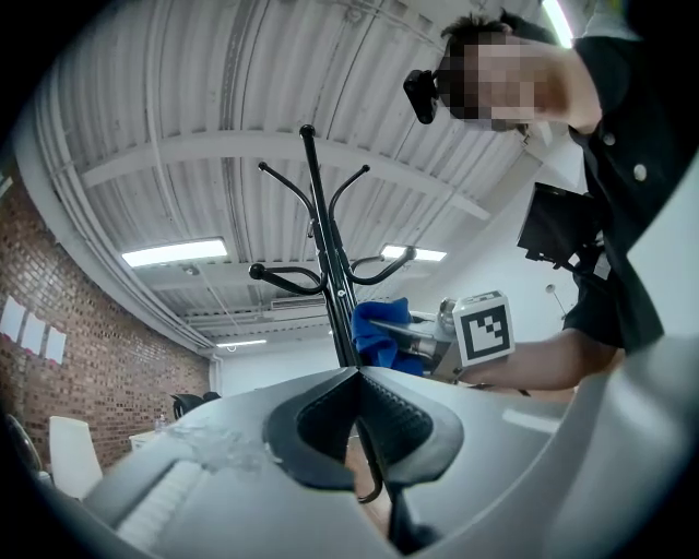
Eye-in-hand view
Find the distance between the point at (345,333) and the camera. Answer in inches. 8.5
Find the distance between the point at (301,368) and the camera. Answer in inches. 155.7
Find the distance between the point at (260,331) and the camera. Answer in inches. 158.2
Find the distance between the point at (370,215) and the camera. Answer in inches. 86.4
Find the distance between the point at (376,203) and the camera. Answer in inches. 80.2
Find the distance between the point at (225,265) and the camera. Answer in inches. 79.8
